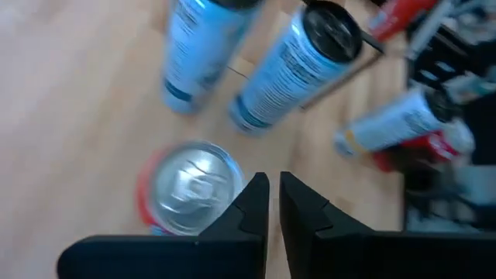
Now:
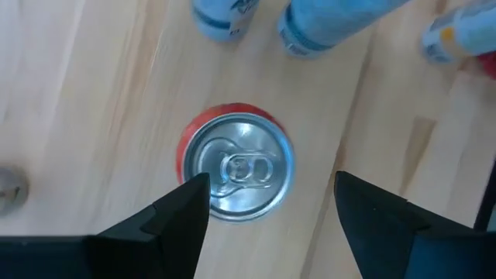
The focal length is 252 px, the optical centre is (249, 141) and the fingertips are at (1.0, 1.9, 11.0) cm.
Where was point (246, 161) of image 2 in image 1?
[206, 181]
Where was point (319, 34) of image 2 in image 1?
[261, 111]
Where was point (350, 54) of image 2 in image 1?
[283, 138]
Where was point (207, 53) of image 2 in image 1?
[167, 120]
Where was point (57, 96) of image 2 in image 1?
out of view
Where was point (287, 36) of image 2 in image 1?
[237, 116]
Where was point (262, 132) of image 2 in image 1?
[219, 160]
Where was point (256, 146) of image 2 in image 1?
[214, 171]
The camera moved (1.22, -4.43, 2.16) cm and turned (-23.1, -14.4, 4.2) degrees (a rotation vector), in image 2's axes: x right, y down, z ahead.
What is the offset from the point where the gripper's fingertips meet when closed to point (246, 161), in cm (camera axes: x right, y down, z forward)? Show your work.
In image 1: (206, 181)
Lens distortion: small
With the camera's turn undone = (206, 181) rotated by (23.1, 14.4, -4.2) degrees = (270, 78)
Disparity in y = 78 - 161 = -83 px
Pixels from centre = 78 - 141 = -63 px
Depth = (focal length * move down - pixels from centre * move ahead) / disparity = (252 * (-4.43) - (-63) * 2.16) / (-83) = (-1116.36 - (-136.08)) / (-83) = -980.28 / (-83) = 11.8 cm
Right of the camera = (x - centre x) * depth / focal length = (246 - 249) * 11.8 / 252 = -0.1 cm
Down from the camera = (y - centre y) * depth / focal length = (161 - 141) * 11.8 / 252 = 0.9 cm
From the fingertips = (right, down, depth) - fingertips = (-0.1, 0.9, 11.8) - (1.0, 1.9, 11.0) = (-1.1, -1.0, 0.8) cm
If I closed now, would that point be between the fingertips? maybe
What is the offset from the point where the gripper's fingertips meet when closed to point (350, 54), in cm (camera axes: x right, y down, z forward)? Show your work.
In image 1: (283, 138)
Lens distortion: small
With the camera's turn undone = (283, 138) rotated by (23.1, 14.4, -4.2) degrees = (355, 19)
Disparity in y = 19 - 54 = -35 px
Pixels from centre = 19 - 141 = -122 px
Depth = (focal length * move down - pixels from centre * move ahead) / disparity = (252 * (-4.43) - (-122) * 2.16) / (-35) = (-1116.36 - (-263.52)) / (-35) = -852.84 / (-35) = 24.4 cm
Right of the camera = (x - centre x) * depth / focal length = (350 - 249) * 24.4 / 252 = 9.8 cm
Down from the camera = (y - centre y) * depth / focal length = (54 - 141) * 24.4 / 252 = -8.4 cm
From the fingertips = (right, down, depth) - fingertips = (9.8, -8.4, 24.4) - (1.0, 1.9, 11.0) = (8.8, -10.3, 13.4) cm
If I closed now, would that point be between the fingertips? no
